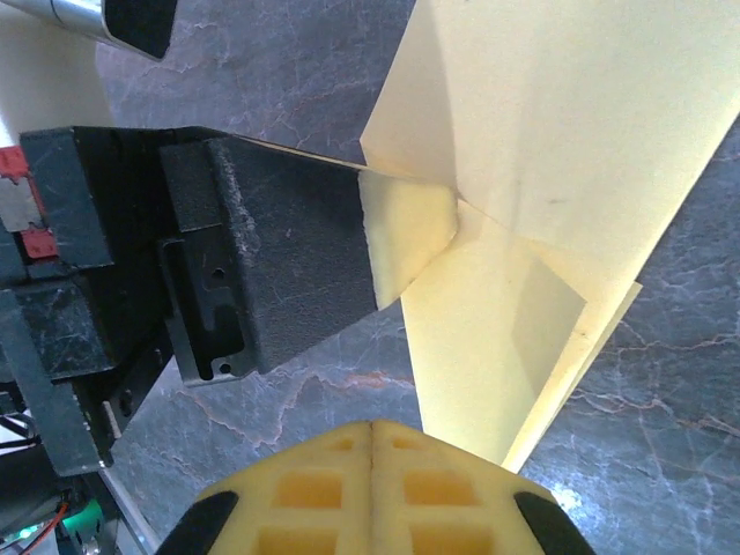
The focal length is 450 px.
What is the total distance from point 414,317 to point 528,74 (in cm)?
8.0

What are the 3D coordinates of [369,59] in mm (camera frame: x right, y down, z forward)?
(-2, -77, 161)

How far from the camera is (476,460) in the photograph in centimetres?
7.2

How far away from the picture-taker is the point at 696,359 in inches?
3.94

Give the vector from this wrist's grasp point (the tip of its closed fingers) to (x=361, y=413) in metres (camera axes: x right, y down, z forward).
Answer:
(-0.005, 0.016, 0.074)

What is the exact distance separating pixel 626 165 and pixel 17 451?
1.481ft

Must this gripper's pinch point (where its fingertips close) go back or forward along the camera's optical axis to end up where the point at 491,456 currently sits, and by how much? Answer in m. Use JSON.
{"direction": "forward", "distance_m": 0.039}

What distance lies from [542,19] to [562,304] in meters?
0.08

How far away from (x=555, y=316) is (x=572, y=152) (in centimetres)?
4.3

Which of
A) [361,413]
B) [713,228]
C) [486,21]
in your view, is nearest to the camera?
[713,228]

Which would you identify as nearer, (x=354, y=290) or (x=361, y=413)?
(x=354, y=290)

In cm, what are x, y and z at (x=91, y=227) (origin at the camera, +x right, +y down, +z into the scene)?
(-5.0, -0.8, 8.0)

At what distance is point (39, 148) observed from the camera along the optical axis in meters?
0.07

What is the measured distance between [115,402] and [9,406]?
38 millimetres

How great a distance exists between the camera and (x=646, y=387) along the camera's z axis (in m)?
0.11

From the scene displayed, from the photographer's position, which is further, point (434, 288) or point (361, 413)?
point (361, 413)

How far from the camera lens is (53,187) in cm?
7.7

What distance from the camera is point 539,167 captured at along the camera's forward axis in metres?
0.12

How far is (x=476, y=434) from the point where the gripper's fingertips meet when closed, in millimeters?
54

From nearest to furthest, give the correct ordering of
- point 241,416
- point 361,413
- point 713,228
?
point 713,228 → point 361,413 → point 241,416

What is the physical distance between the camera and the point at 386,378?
0.16 meters

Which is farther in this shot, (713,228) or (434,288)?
(434,288)

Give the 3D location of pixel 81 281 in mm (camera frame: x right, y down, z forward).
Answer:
(-52, 1, 80)

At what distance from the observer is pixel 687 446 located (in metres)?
0.10

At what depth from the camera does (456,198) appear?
137 millimetres

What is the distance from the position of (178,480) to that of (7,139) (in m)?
0.23

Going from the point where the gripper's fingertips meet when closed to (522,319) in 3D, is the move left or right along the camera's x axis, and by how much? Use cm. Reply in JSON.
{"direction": "right", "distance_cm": 4.1}
